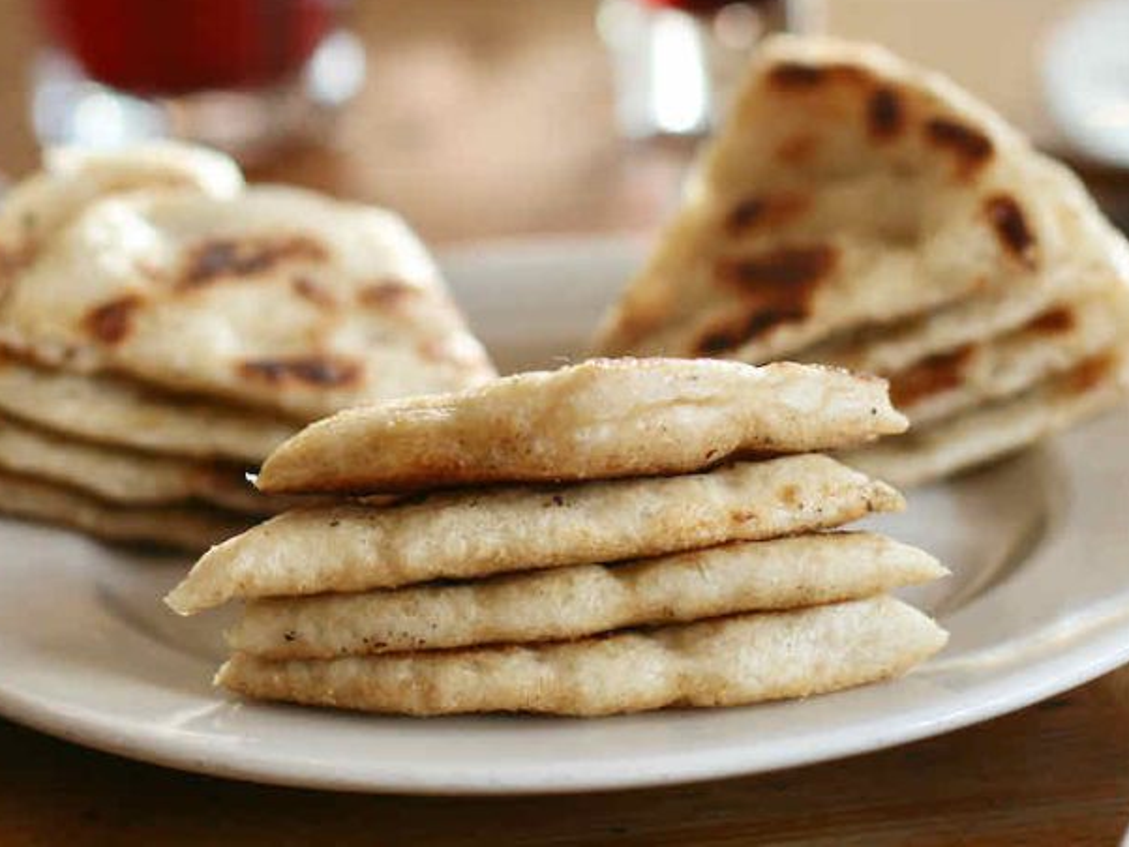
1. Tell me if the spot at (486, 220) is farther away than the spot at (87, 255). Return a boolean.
True
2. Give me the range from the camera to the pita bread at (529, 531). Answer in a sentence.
In this image, the depth of the pita bread at (529, 531) is roughly 49.0cm.
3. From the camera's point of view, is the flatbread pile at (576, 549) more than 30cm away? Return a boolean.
True
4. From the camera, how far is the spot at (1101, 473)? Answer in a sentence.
The image puts the spot at (1101, 473) at a depth of 55.0cm.
